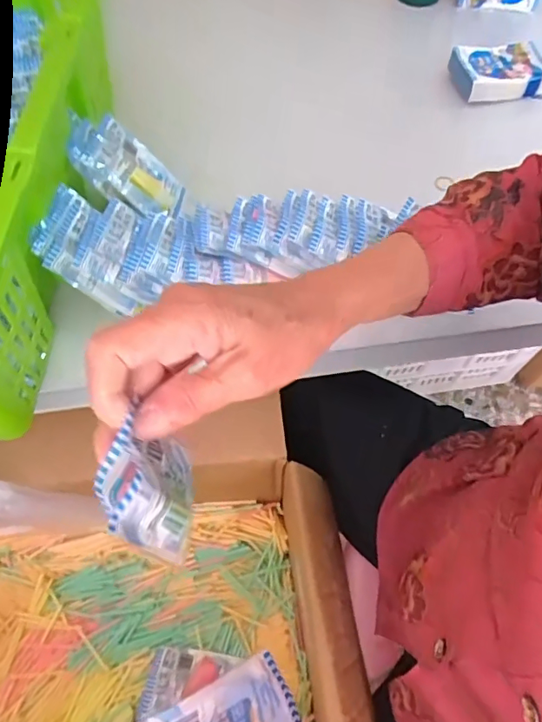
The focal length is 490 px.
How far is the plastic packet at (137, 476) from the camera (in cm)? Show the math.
Opposite edges: (136, 407), (136, 546)
True span ~ 6.7 cm
Span in the image = 546 - 407 = 139 px
Distance = focal length * true span / span in the image = 490 * 6.7 / 139 = 23.6 cm
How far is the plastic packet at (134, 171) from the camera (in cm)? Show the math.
Opposite edges: (72, 116), (179, 212)
True span ~ 13.5 cm
Span in the image = sqrt((179 - 72)**2 + (212 - 116)**2) = 144 px
Distance = focal length * true span / span in the image = 490 * 13.5 / 144 = 45.9 cm
